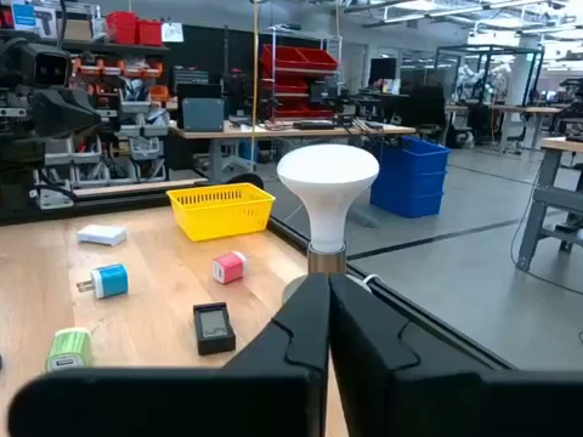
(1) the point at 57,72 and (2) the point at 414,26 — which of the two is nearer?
(1) the point at 57,72

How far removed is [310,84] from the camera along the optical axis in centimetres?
473.7

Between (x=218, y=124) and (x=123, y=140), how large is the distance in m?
0.547

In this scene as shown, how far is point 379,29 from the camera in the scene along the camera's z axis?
4.958m

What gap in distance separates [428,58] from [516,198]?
2308 mm

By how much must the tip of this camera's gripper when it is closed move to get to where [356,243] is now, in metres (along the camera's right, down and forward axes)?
(0.443, 0.155, 2.647)

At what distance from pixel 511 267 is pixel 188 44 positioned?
3.646 m

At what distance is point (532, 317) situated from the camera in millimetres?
1941

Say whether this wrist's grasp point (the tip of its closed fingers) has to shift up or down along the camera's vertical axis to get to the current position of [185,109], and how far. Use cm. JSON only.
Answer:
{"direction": "up", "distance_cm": 62.9}

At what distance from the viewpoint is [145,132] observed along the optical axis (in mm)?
2172

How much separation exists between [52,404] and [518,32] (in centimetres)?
618.9

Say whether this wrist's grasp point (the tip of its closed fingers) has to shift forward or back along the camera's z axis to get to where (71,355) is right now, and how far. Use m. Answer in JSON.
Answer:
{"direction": "forward", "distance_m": 0.202}

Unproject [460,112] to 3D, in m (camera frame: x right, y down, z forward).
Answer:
(2.390, -1.500, 5.566)

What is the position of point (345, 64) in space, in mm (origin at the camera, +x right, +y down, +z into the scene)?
(690, -1968, 5048)

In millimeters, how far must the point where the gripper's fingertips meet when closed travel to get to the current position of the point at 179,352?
295

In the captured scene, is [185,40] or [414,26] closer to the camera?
[185,40]

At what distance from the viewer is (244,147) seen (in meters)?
4.054

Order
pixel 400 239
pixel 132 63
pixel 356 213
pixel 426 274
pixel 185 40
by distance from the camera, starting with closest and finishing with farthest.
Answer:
pixel 132 63 → pixel 426 274 → pixel 400 239 → pixel 356 213 → pixel 185 40

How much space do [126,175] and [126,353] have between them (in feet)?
6.833

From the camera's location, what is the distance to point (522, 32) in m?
4.961

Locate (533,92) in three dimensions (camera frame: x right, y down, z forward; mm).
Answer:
(3118, -1618, 5064)

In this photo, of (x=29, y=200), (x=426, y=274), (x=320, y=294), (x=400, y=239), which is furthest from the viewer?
(x=400, y=239)

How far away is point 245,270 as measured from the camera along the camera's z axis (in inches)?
20.59

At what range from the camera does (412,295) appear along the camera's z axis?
210.7 cm

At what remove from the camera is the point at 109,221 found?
67.0 centimetres

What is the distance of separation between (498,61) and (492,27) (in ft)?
1.471

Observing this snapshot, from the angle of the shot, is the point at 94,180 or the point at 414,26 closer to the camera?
the point at 94,180
